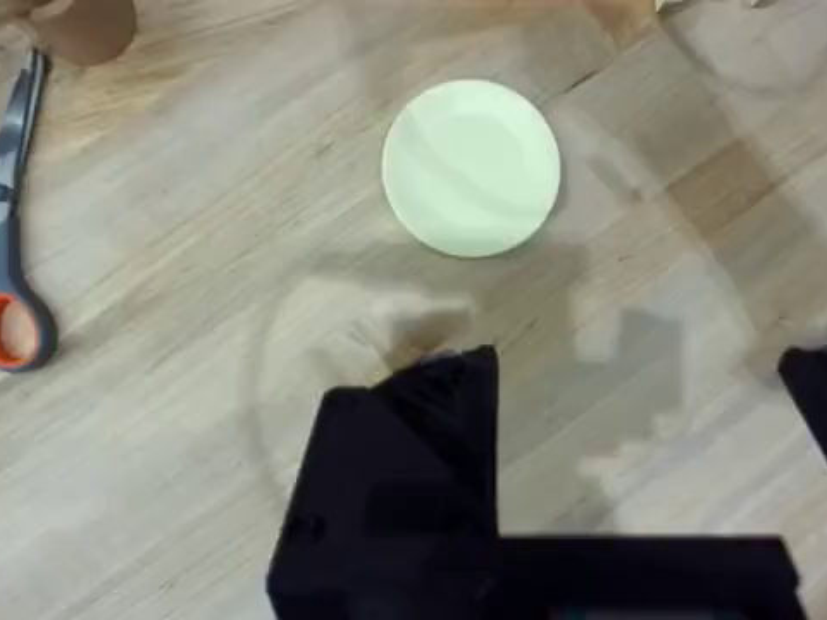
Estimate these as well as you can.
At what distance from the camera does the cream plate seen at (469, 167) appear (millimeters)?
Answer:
409 mm
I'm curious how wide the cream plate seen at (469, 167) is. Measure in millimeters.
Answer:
117 mm
